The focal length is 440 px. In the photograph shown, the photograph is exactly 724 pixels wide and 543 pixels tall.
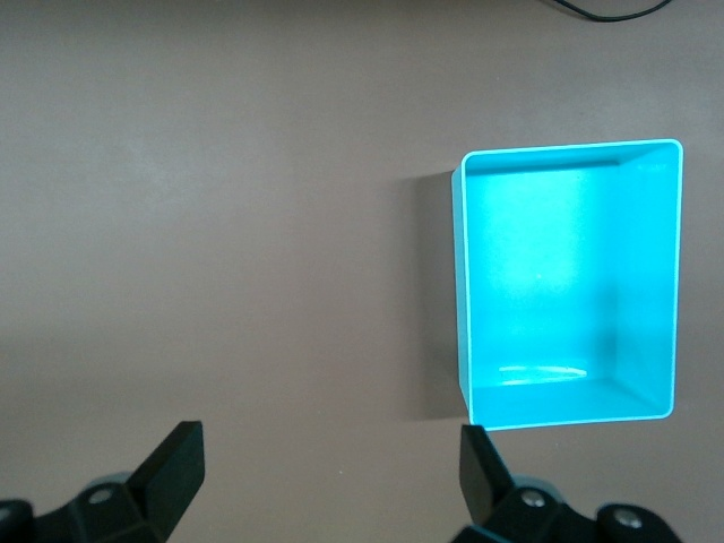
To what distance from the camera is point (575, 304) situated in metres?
0.599

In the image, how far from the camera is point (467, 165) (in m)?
0.526

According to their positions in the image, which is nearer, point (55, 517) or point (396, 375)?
point (55, 517)

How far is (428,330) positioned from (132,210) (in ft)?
1.397

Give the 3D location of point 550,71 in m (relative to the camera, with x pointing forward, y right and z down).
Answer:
(0.553, 0.236, -0.257)

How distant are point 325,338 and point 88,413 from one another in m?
0.355

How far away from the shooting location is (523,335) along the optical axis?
60.5cm

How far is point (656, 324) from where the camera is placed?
528 mm

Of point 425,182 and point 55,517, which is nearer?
point 55,517

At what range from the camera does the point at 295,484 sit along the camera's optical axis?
0.634 metres

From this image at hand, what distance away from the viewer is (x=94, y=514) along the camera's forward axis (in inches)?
3.88

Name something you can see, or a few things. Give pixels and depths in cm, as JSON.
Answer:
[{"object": "bin", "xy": [543, 260], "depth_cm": 58.9}]

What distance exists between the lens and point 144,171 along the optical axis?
1.861 feet

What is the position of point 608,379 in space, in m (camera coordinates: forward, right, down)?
(0.612, 0.343, 0.150)

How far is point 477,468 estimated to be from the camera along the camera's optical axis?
0.123 meters

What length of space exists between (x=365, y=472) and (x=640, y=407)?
0.373 meters

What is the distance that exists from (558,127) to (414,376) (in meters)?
0.382

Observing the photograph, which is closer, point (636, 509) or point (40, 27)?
point (636, 509)
